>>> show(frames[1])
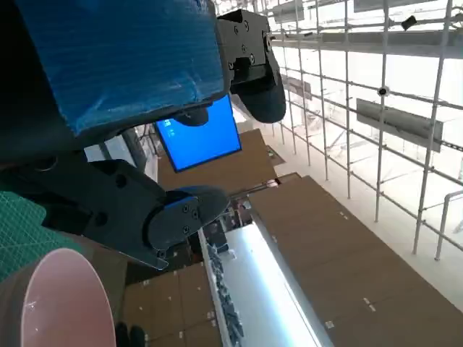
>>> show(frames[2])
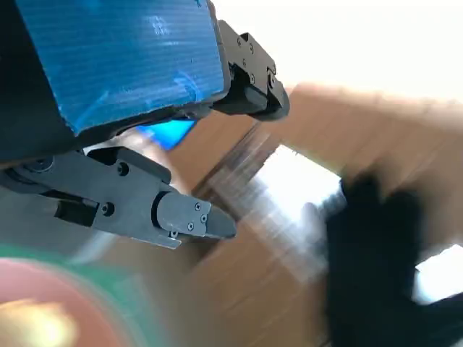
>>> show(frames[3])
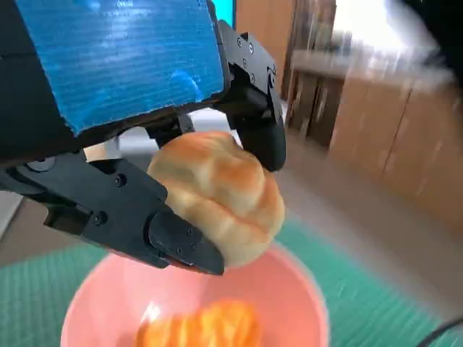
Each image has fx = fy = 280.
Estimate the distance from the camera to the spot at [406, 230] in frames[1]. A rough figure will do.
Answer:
3.1 m.
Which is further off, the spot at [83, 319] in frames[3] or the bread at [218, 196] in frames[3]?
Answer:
The spot at [83, 319] in frames[3].
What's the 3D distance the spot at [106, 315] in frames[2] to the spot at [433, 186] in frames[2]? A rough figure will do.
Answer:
2.3 m.
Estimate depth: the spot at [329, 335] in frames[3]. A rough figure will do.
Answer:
0.3 m.
